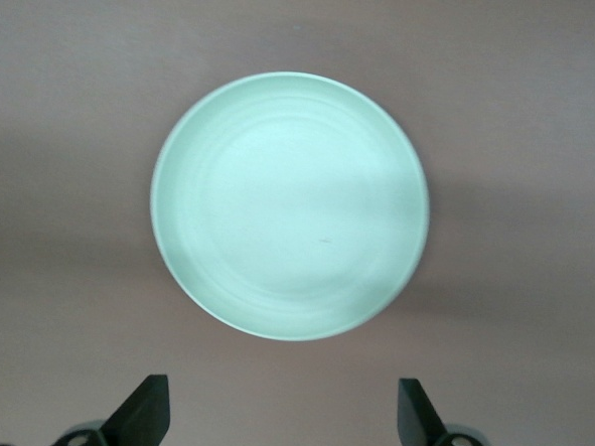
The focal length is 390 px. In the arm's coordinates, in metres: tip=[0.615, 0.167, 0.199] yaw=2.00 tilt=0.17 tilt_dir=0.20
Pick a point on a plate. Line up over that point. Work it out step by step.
Plate: at (291, 196)
Spot straight below the gripper: (306, 250)
Error right in the image ≈ -0.012 m
Error up in the image ≈ 0.048 m
Image right, in the arm's axes = (cos(yaw), sin(yaw)) = (cos(2.00), sin(2.00)) = (-0.416, 0.909)
Image up, in the arm's axes = (-sin(yaw), cos(yaw)) = (-0.909, -0.416)
Move = error right × image right + error up × image up = -0.012 × (-0.416, 0.909) + 0.048 × (-0.909, -0.416) = (-0.039, -0.031) m
New position = tip + move = (0.615, 0.167) + (-0.039, -0.031) = (0.576, 0.136) m
Distance to move = √((-0.039)² + (-0.031)²) = 0.050 m
Already lined up (within 0.02 m)? 0.050 ≥ 0.02, so no
